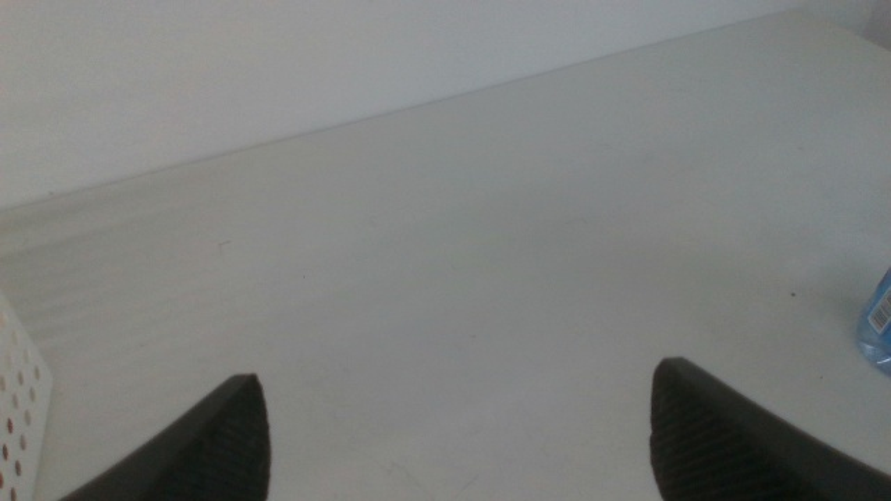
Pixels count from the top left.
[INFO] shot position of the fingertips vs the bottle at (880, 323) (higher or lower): lower
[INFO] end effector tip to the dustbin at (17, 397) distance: 32.6cm
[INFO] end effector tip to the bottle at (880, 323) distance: 37.6cm
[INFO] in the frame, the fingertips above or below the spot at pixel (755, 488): above
